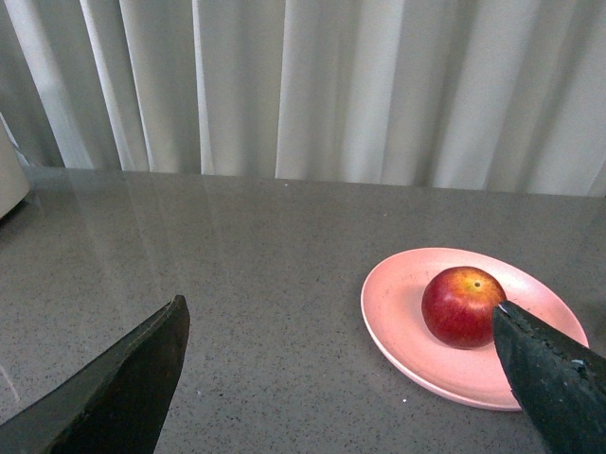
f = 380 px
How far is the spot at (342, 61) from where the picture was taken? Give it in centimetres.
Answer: 64.4 cm
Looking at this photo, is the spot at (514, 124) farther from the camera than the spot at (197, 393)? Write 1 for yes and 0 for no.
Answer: 1
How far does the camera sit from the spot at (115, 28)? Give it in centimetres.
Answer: 62.9 cm
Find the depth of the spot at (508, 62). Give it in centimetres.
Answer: 58.9 cm
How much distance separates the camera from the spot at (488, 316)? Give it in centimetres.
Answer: 34.4 cm
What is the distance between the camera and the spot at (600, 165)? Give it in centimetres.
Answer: 66.7 cm
